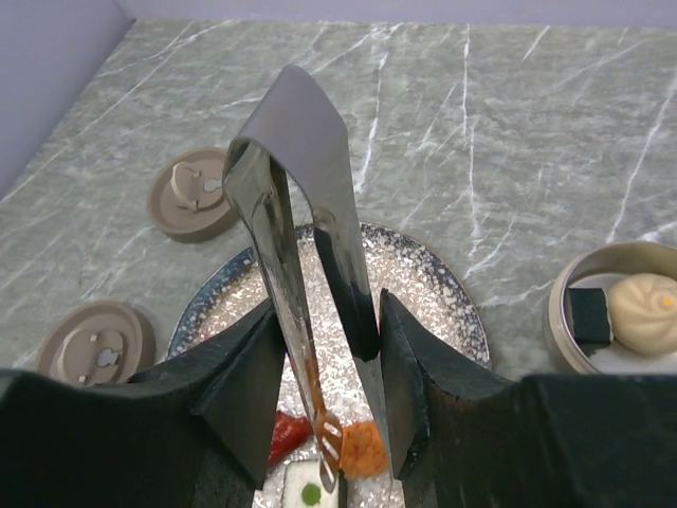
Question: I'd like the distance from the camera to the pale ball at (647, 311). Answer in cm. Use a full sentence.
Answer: The pale ball at (647, 311) has a depth from the camera of 28.4 centimetres.

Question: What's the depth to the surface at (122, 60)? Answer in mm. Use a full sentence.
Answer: The distance between the lens and the surface at (122, 60) is 632 millimetres.

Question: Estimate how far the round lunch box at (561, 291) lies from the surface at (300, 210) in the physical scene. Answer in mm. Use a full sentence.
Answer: The round lunch box at (561, 291) lies at a distance from the surface at (300, 210) of about 256 millimetres.

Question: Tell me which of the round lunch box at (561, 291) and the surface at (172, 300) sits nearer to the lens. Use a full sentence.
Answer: Of the round lunch box at (561, 291) and the surface at (172, 300), the shallower in depth is the round lunch box at (561, 291).

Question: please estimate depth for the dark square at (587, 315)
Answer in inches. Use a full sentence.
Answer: Looking through the camera, the dark square at (587, 315) is about 11.1 inches away.

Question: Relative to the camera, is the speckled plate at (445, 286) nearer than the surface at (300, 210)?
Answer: Yes.

